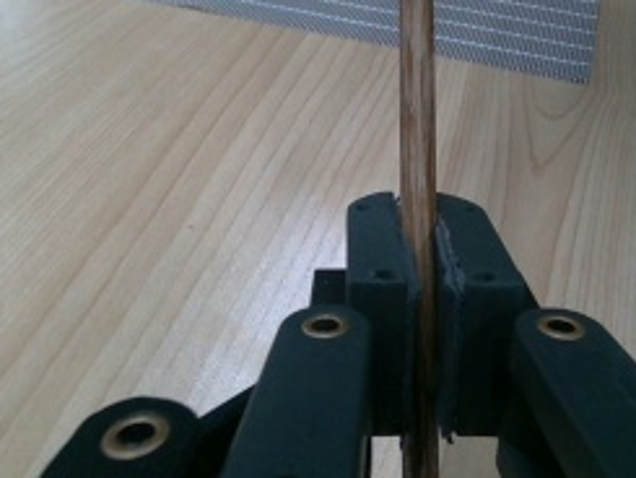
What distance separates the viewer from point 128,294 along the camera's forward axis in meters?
0.178

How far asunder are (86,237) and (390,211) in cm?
12.6

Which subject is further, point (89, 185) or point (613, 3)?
point (613, 3)

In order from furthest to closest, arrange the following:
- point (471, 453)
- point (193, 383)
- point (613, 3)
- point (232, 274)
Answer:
1. point (613, 3)
2. point (232, 274)
3. point (193, 383)
4. point (471, 453)

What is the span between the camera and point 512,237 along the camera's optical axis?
178 millimetres

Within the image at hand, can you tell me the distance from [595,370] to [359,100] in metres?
0.175

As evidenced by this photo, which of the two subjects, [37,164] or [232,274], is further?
[37,164]

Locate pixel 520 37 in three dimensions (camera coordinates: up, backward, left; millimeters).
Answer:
(88, -240, -89)

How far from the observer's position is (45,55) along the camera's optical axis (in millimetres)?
256

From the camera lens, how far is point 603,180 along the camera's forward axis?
0.189 m

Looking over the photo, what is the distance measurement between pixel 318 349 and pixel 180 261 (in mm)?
122

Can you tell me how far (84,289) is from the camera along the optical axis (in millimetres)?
181

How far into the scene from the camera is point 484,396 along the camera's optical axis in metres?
0.082

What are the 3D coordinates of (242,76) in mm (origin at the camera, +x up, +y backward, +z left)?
(67, -237, 30)

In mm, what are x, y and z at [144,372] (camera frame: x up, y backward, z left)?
(-38, -162, 48)

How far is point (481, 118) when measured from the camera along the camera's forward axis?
0.696 feet

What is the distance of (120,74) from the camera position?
0.802ft

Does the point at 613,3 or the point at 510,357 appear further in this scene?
the point at 613,3

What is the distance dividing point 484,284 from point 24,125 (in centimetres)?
20.9

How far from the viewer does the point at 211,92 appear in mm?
233

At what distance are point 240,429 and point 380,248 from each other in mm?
40

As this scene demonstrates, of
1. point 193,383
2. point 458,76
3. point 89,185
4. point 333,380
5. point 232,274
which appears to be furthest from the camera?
point 458,76

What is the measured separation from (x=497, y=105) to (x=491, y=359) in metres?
0.159
